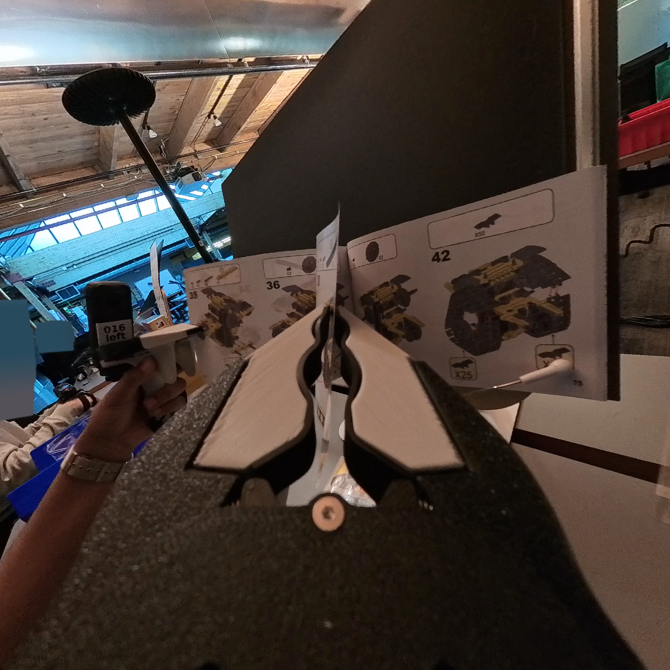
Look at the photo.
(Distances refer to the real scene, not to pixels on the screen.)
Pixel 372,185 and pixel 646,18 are 656.2 cm apart.
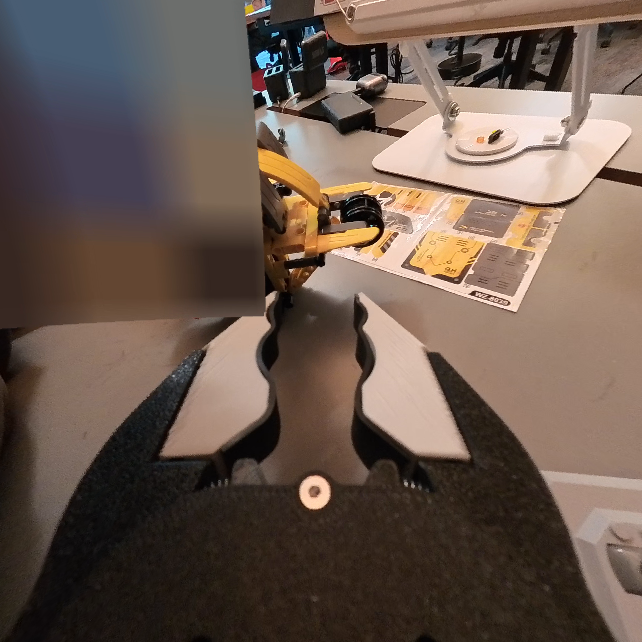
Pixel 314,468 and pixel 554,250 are 24.1 cm apart.
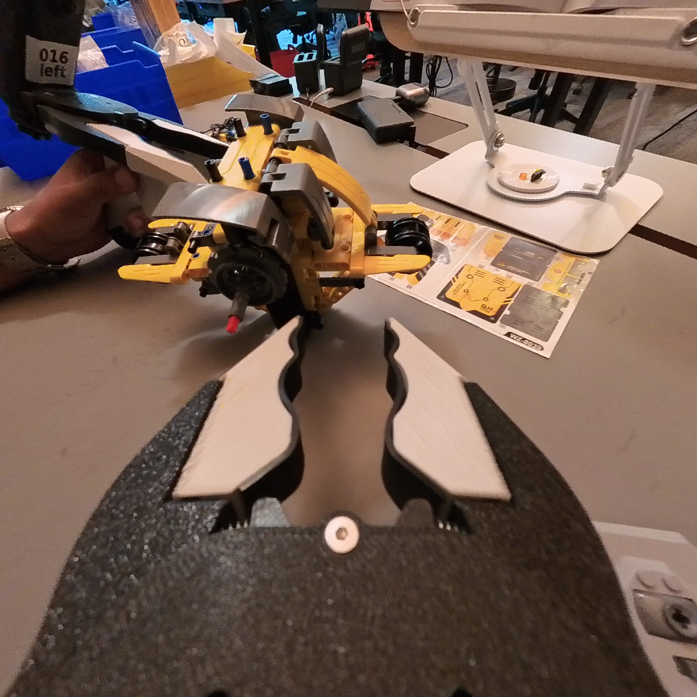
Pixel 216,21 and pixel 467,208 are 77.1 cm apart.
